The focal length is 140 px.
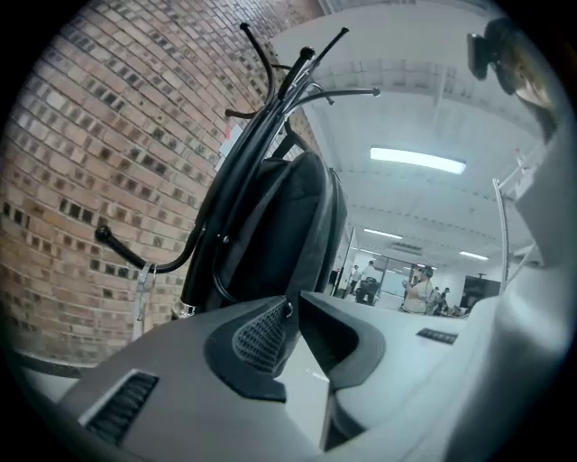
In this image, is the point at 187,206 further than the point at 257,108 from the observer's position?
No

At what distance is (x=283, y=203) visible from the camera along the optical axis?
0.169m

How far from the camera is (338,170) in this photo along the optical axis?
2444 millimetres

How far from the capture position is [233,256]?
17.0cm

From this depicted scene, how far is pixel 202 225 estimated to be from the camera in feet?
0.535

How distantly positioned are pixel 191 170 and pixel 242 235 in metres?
0.609

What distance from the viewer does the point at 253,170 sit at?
18.8 cm

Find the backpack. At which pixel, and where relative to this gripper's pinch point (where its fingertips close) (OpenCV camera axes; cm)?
(288, 226), offset (-0.9, -5.8, 5.3)

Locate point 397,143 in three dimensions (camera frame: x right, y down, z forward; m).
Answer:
(1.449, -1.159, 1.371)

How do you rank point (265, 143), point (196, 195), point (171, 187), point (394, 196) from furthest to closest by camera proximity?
point (394, 196) > point (196, 195) > point (171, 187) > point (265, 143)

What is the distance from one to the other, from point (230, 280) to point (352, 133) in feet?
7.185

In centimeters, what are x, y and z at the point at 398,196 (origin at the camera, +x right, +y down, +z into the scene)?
(227.1, -69.7, 234.5)

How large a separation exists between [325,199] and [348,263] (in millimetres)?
1976

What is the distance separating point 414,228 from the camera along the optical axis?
286.5 cm

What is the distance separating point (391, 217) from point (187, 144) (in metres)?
4.019

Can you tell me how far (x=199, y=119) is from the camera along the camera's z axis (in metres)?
0.473

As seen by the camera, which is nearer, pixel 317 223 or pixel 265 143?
pixel 317 223

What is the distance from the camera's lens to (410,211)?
8.480ft
